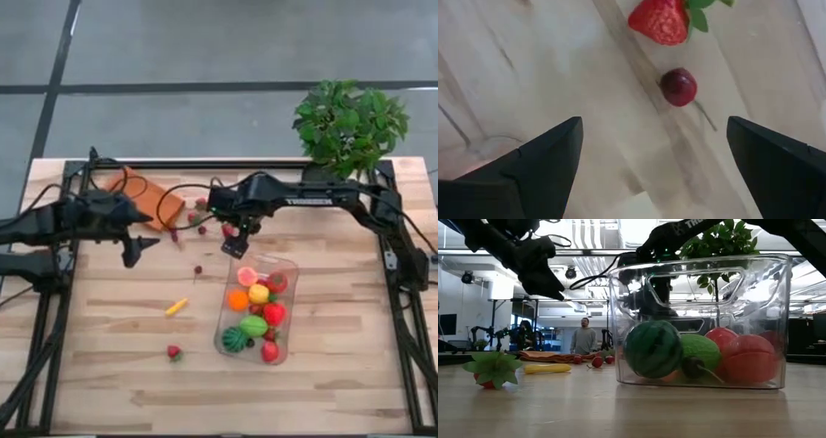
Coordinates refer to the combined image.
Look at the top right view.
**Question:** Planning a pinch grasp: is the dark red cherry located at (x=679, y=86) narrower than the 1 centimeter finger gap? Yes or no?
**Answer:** No.

